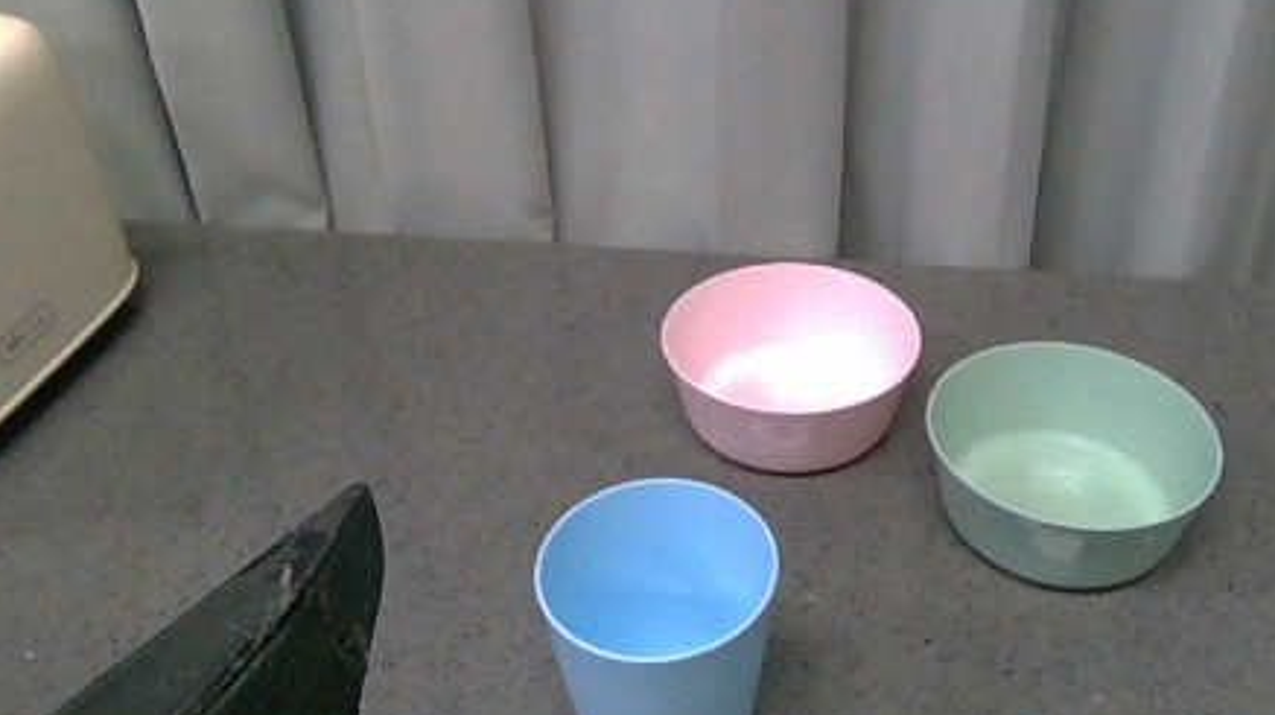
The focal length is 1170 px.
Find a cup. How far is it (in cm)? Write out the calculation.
Position in the image: (657, 570)
Edge pixels: (562, 667), (768, 602)
Span in pixels = sqrt((768 - 562)^2 + (667 - 602)^2) = 216 px
True span: about 7.1 cm
Distance = focal length * true span / span in pixels = 1170 * 7.1 / 216 = 38.5 cm
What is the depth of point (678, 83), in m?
0.649
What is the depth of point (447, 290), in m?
0.663
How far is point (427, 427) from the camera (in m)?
0.559
